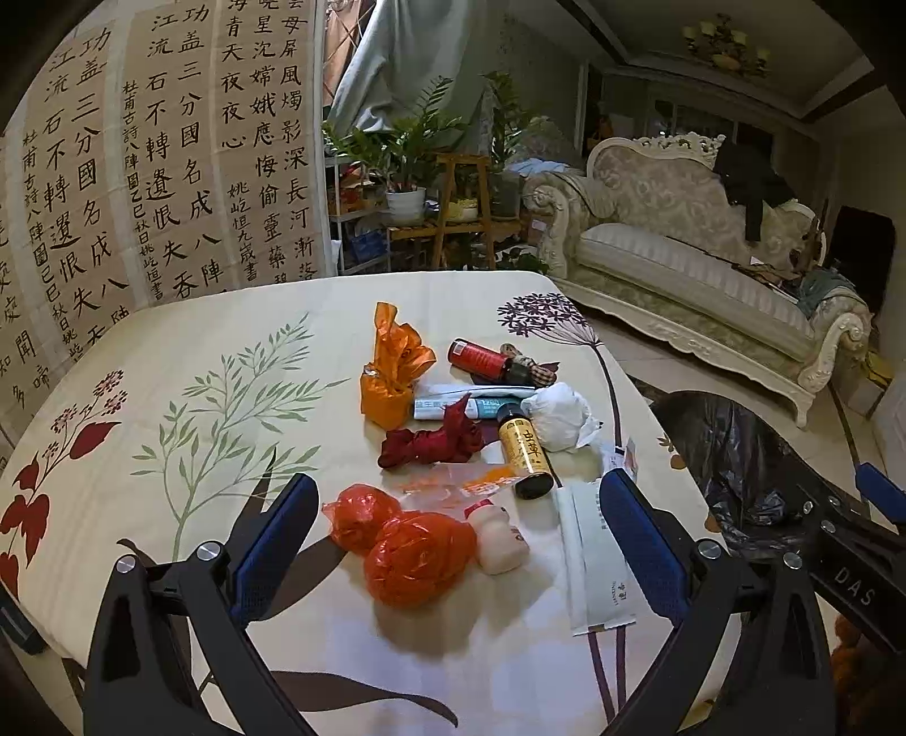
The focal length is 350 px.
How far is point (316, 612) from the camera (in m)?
0.140
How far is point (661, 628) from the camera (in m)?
0.128
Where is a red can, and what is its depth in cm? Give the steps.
Location: (464, 354)
Edges: (449, 349), (504, 370)
Apparent size = √((504 − 449)² + (370 − 349)²) = 59 px
Actual size ≈ 5.1 cm
Depth = focal length × actual size ÷ apparent size = 350 × 5.1 ÷ 59 = 30.3 cm
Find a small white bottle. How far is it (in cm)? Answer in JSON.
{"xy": [501, 545], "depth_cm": 15.7}
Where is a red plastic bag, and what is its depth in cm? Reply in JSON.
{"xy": [423, 550], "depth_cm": 13.7}
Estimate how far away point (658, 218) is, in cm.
163.0
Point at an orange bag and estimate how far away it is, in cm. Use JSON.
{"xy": [401, 356], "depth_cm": 25.1}
